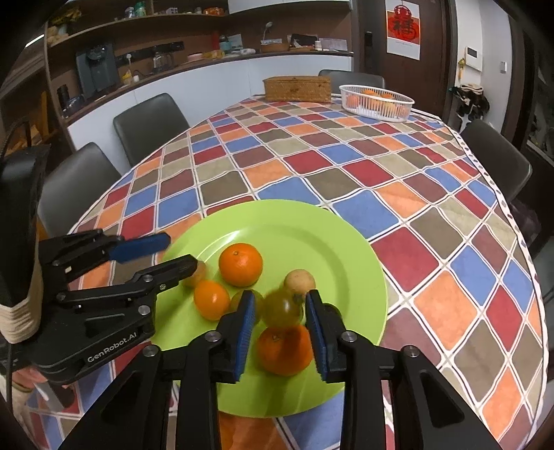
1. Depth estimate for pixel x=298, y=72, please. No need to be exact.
about 137 centimeters
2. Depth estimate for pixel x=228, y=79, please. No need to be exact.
about 126 centimeters
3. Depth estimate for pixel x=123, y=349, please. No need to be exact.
about 7 centimeters
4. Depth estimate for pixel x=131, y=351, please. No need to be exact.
about 15 centimeters
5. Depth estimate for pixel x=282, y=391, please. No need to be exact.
about 12 centimeters
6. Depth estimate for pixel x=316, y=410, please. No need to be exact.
about 12 centimeters
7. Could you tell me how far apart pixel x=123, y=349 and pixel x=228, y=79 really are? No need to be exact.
about 177 centimeters
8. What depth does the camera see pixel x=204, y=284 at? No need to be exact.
about 17 centimeters
